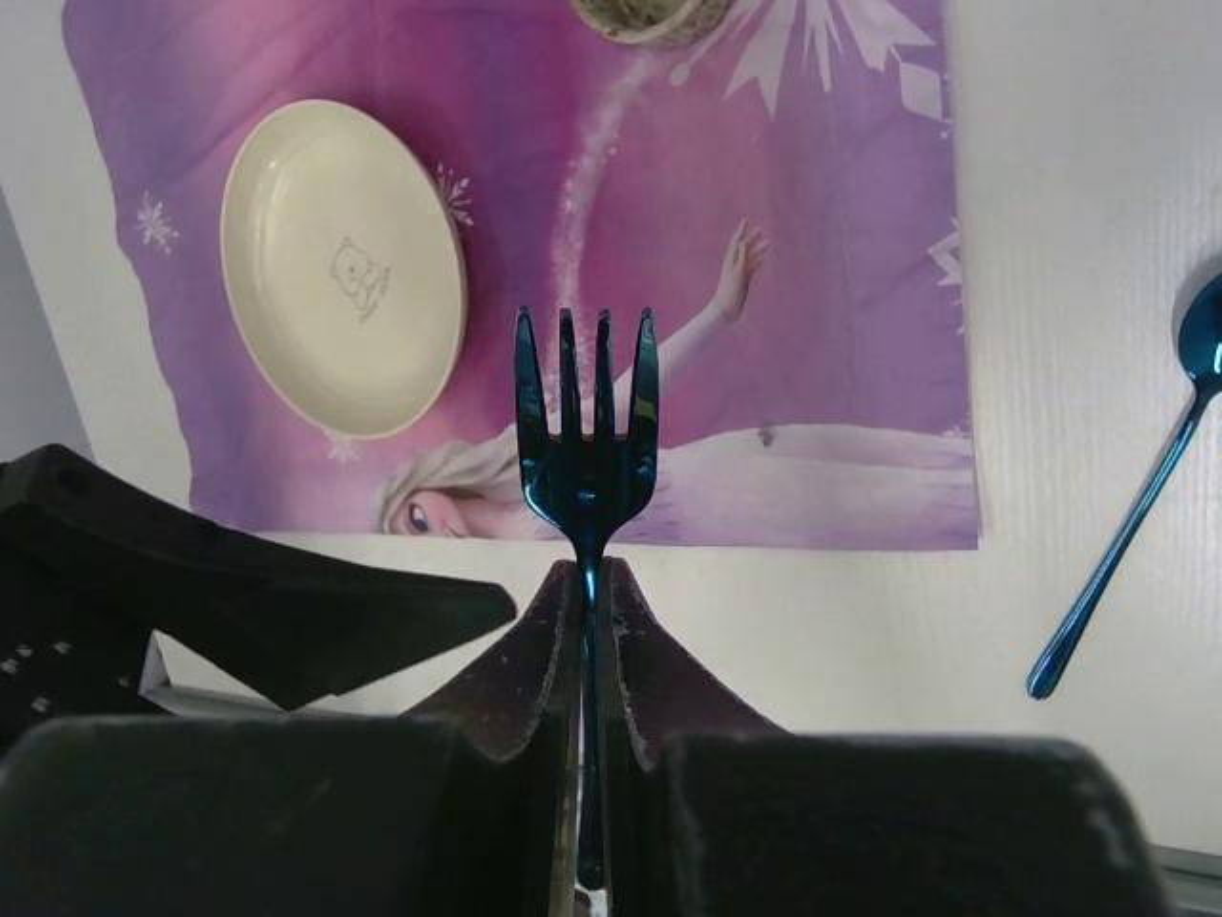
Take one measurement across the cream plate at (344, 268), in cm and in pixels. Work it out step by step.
True size ≈ 20.1 cm
Opposite edges: (288, 106), (396, 430)
Size in the image = √((396 − 288)² + (430 − 106)²) = 342 px
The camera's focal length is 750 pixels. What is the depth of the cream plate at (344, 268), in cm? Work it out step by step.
Distance = focal length × true size / size in the image = 750 × 20.1 / 342 = 44.1 cm
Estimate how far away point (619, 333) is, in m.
0.40
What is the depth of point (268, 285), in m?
0.50
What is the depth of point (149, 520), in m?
0.18
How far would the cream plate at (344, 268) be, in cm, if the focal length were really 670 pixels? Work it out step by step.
Distance = focal length × true size / size in the image = 670 × 20.1 / 342 = 39.4 cm
